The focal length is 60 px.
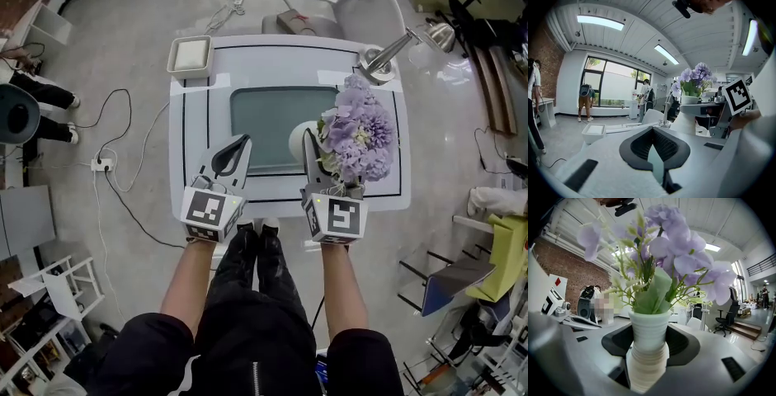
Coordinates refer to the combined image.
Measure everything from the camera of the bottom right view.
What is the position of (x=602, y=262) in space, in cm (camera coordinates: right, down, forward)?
(-207.1, -137.8, 182.2)

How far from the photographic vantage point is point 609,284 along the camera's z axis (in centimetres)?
270.5

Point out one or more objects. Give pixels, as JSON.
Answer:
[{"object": "ribbed white pot", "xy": [649, 333]}]

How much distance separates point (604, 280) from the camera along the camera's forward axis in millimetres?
2359

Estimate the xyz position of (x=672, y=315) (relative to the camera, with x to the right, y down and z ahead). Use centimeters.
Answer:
(95.1, 93.1, 258.8)

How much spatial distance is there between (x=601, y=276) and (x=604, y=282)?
332mm

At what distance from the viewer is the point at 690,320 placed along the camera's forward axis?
75.9 cm

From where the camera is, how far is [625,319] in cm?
280.8

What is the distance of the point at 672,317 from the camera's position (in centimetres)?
254.3

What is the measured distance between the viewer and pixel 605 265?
2007mm

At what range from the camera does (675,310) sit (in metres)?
2.821

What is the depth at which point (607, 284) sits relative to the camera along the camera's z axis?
8.461 ft

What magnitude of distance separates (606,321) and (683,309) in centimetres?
321.8
